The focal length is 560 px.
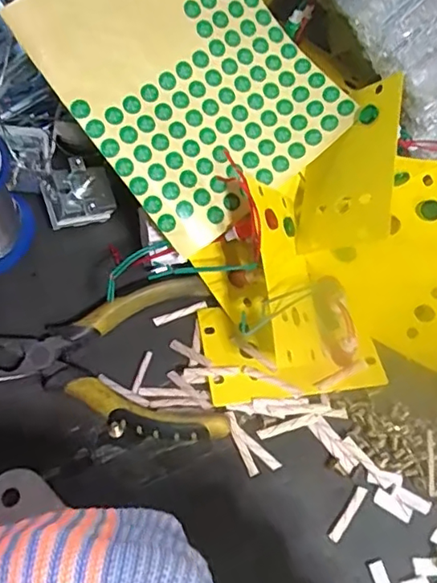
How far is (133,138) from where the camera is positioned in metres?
0.287

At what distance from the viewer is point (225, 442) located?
0.948 ft

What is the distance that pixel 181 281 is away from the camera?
0.319 metres

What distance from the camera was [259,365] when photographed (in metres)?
0.306

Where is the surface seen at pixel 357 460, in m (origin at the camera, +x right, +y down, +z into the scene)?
(0.070, 0.084, 0.289)

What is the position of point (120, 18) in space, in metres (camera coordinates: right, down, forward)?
(-0.050, -0.141, 0.280)

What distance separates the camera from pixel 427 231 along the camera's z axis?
0.303 m

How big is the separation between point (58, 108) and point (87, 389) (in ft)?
0.570

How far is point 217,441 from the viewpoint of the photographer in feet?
0.947

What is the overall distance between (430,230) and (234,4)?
16.7cm

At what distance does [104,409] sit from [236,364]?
2.87 inches

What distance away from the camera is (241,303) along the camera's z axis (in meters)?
0.325

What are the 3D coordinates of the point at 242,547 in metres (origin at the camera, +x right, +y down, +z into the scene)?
(0.011, 0.121, 0.277)

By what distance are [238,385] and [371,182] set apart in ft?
0.411

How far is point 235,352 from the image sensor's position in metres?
0.310

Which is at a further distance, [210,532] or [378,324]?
[378,324]

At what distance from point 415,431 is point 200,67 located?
8.87 inches

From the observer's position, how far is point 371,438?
0.295 meters

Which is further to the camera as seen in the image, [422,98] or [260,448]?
[422,98]

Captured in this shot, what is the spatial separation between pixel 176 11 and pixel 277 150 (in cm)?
9.3
